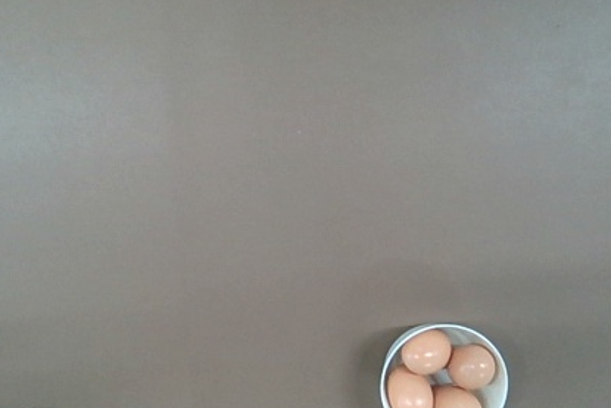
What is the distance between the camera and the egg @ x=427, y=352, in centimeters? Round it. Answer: 52 centimeters.
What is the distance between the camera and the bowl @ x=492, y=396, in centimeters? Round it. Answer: 53 centimeters.
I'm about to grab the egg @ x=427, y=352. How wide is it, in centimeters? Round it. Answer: 3 centimeters.
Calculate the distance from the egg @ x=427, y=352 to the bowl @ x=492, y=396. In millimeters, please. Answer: 80 millimeters.
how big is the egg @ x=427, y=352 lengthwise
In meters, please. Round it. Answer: 0.05 meters.
